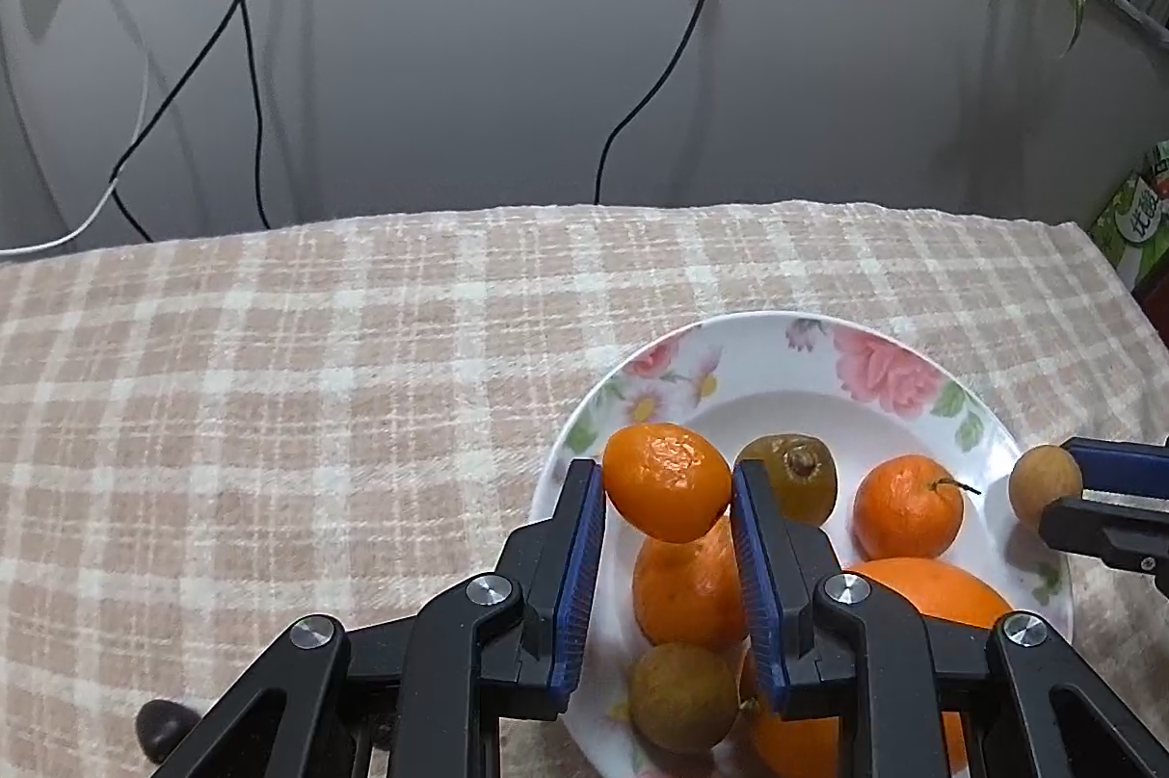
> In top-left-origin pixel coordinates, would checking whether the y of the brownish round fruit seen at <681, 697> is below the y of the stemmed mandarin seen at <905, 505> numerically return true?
no
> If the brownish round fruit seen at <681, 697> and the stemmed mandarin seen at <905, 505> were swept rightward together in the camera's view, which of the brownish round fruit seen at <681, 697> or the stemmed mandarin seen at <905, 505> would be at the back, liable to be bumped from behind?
the brownish round fruit
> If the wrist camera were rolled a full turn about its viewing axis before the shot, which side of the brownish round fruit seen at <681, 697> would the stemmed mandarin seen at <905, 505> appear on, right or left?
right
